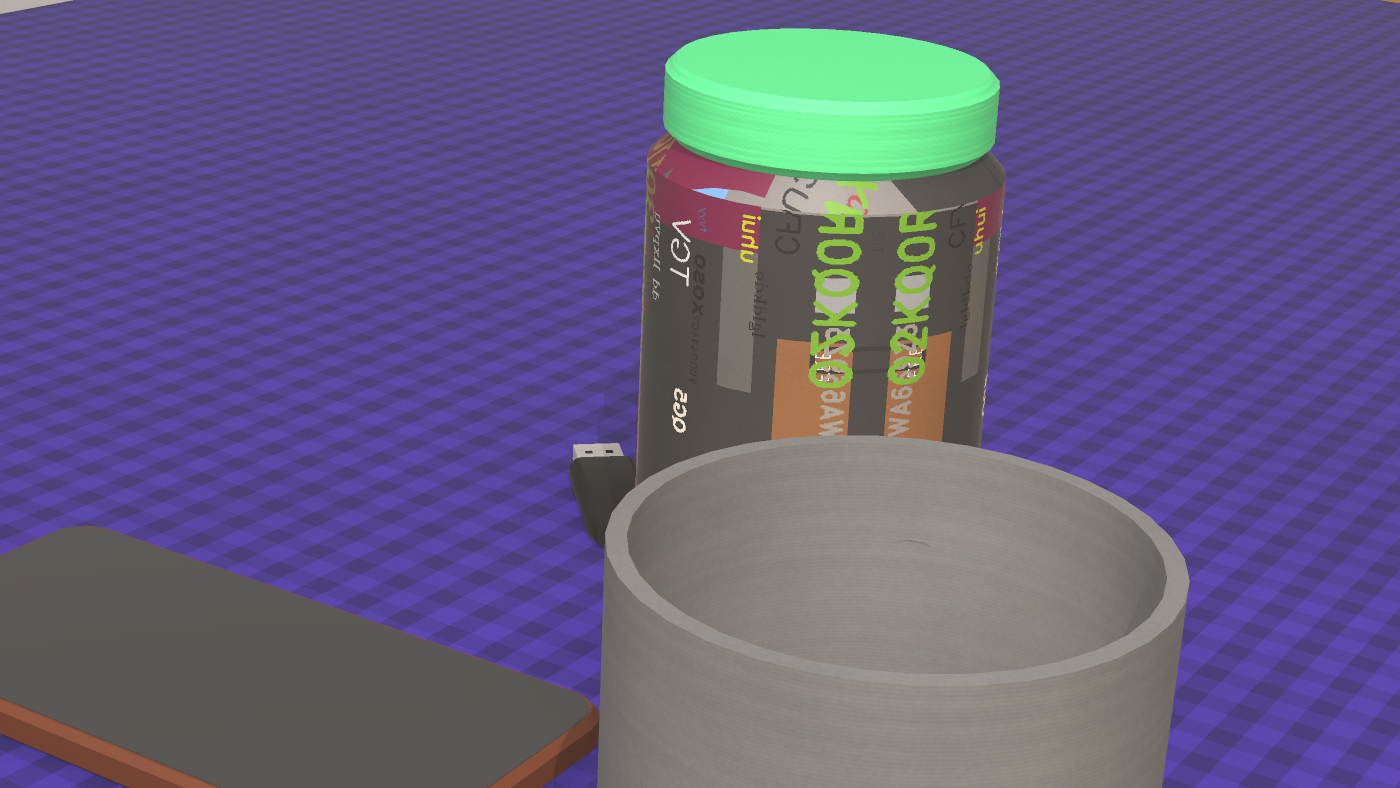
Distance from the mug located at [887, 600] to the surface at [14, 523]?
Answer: Approx. 26.7 centimetres
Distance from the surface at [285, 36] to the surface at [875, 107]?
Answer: Approx. 66.2 centimetres
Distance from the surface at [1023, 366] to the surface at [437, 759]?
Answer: Approx. 29.0 centimetres
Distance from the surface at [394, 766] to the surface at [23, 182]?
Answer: Approx. 43.8 centimetres
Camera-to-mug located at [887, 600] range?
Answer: Approx. 36.0 centimetres
